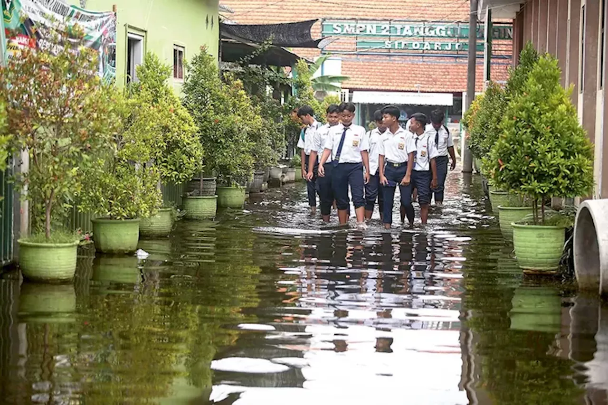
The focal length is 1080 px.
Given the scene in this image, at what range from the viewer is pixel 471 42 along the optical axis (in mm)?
32562

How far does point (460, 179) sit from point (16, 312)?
22234 millimetres

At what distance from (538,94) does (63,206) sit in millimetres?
4994

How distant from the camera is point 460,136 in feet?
125

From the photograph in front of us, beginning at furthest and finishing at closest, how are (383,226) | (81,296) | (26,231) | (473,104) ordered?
(473,104) → (383,226) → (26,231) → (81,296)

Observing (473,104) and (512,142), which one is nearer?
(512,142)

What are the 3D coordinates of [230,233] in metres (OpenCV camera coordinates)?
(-1.01, 0.43, 14.88)

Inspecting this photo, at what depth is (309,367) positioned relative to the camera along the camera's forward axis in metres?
6.86

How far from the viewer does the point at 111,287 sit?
9.89 m

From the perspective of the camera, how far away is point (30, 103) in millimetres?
9820

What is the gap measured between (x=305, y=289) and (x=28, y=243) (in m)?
2.59

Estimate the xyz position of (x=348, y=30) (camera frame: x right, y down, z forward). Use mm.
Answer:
(1613, -6245, 39188)

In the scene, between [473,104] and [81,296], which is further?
[473,104]

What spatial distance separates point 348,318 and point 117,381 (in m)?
2.58

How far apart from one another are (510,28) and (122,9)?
2102 centimetres

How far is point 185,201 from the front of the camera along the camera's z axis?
1666cm

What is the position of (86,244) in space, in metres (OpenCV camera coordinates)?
(-2.55, 0.50, 12.66)

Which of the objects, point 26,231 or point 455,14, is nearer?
point 26,231

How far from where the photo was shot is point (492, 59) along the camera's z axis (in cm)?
3741

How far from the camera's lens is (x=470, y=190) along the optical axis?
25.2 m

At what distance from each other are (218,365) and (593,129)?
1079 cm

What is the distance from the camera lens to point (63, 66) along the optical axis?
9867mm

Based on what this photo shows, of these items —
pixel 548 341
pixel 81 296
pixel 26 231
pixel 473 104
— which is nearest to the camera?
pixel 548 341
